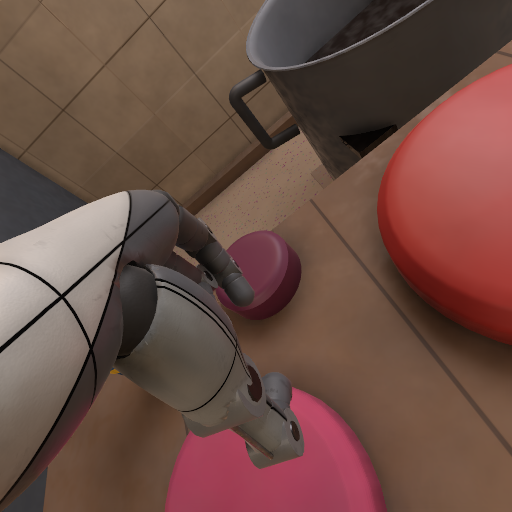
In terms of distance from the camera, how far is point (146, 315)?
0.269 feet

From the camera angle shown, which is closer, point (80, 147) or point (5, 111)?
point (5, 111)

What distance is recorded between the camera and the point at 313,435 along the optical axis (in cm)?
24.4

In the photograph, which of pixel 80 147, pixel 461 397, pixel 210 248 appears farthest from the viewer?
pixel 80 147

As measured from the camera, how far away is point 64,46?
1.359 m

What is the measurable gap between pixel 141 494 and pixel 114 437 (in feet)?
0.283

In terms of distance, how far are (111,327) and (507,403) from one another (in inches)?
10.24

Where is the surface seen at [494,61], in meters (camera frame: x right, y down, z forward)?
(0.254, -0.207, 0.351)

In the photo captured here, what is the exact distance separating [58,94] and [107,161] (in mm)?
356

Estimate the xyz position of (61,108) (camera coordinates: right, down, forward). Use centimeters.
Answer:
(-88.4, -67.1, 149.9)

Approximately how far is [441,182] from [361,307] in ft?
0.415

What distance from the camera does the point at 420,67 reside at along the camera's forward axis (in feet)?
2.266

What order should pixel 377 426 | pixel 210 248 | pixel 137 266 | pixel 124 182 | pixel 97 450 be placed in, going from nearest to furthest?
1. pixel 137 266
2. pixel 210 248
3. pixel 377 426
4. pixel 97 450
5. pixel 124 182

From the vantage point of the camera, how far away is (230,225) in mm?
1794

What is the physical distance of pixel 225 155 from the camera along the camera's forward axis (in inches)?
75.11

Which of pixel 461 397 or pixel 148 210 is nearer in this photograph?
pixel 148 210

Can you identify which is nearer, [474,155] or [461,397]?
[461,397]

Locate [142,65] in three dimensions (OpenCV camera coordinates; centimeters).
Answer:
(-51.3, -86.0, 148.9)

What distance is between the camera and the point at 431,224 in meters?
0.259

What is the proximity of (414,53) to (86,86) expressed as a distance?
1391 millimetres

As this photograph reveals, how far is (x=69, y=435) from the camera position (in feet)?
0.207

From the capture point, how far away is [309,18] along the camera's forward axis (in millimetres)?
1130

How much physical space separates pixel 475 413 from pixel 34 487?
1.028 metres
